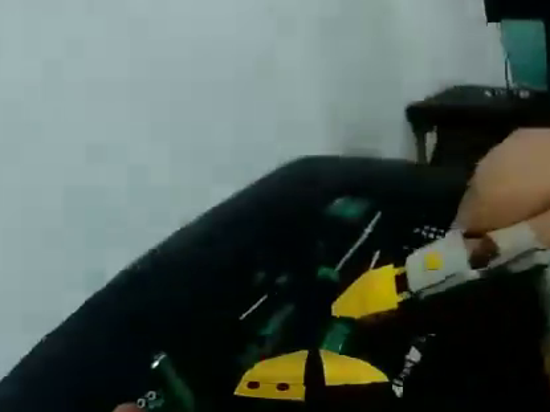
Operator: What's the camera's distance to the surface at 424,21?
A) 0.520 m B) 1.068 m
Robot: B)
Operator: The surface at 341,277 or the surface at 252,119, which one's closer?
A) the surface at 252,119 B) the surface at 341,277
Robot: B)
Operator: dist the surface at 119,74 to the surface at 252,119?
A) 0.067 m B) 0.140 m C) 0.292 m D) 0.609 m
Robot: C)
